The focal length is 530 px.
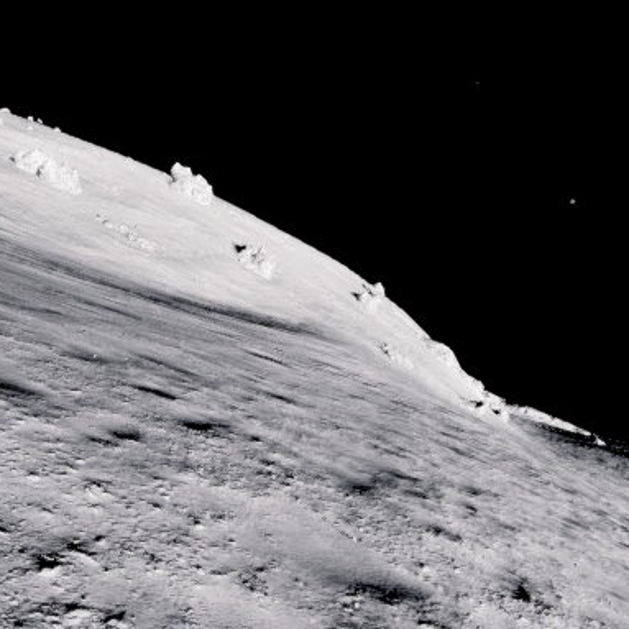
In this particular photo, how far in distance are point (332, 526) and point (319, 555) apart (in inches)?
29.9

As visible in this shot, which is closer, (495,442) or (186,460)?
(186,460)

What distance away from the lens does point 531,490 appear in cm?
1316

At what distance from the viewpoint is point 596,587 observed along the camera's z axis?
730 centimetres

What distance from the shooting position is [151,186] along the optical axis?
76.4 metres

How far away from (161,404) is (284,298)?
186ft

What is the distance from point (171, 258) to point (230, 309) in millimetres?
13145

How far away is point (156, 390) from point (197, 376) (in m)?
1.95

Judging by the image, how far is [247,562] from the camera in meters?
3.68

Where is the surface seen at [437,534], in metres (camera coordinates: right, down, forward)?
(1.48, 2.67, 6.15)

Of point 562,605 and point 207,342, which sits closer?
point 562,605

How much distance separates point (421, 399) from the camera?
23.0m

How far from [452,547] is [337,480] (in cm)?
157

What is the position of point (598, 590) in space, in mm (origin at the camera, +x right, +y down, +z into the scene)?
(4005, 3916, 7172)

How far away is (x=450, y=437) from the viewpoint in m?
15.7

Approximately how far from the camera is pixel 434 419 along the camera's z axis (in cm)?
1814

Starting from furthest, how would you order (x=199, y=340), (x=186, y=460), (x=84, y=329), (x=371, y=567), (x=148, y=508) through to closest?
1. (x=199, y=340)
2. (x=84, y=329)
3. (x=186, y=460)
4. (x=371, y=567)
5. (x=148, y=508)

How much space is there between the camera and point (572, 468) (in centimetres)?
5364

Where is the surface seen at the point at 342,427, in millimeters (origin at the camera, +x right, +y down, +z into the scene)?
(540, 2248, 10089)

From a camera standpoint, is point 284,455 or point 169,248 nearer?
point 284,455

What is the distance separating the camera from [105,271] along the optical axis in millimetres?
34909

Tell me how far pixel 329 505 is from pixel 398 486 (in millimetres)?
2268

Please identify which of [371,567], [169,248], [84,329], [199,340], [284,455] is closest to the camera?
[371,567]
